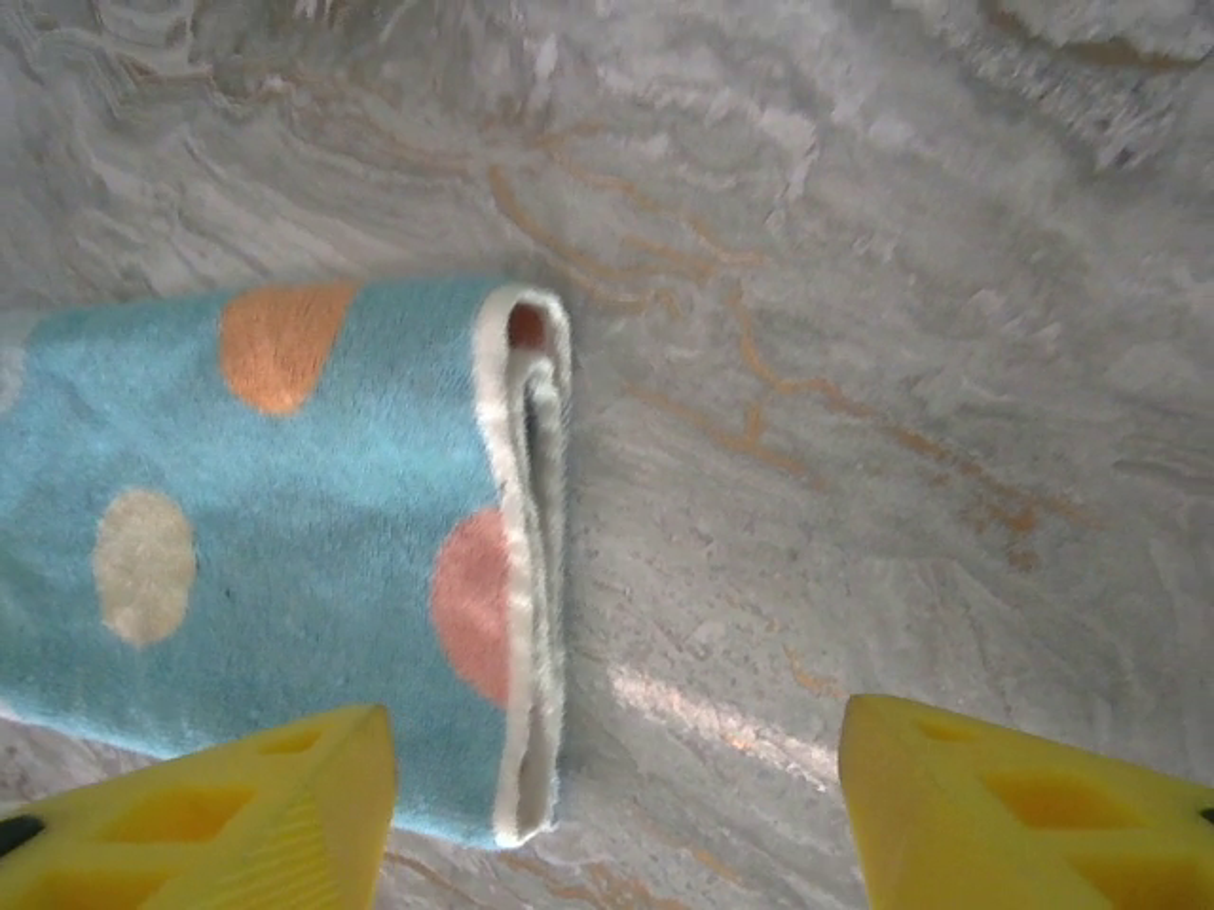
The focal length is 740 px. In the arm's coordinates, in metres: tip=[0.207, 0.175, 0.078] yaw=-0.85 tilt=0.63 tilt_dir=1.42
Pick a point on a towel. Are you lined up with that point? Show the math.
Towel: at (285, 497)
Going straight down, the gripper lands at: (748, 633)
Error right in the picture ≈ -0.110 m
Error up in the picture ≈ 0.029 m
Picture right, in the arm's axes = (cos(yaw), sin(yaw)) = (cos(-0.85), sin(-0.85)) = (0.660, -0.751)
Picture up, in the arm's axes = (-sin(yaw), cos(yaw)) = (0.751, 0.660)
Move = error right · picture right + error up · picture up = -0.110 · (0.660, -0.751) + 0.029 · (0.751, 0.660) = (-0.051, 0.102) m
New position = tip + move = (0.207, 0.175) + (-0.051, 0.102) = (0.156, 0.277) m
Distance to move = √((-0.051)² + 0.102²) = 0.114 m
Lined up (within 0.02 m)? 0.114 ≥ 0.02, so no
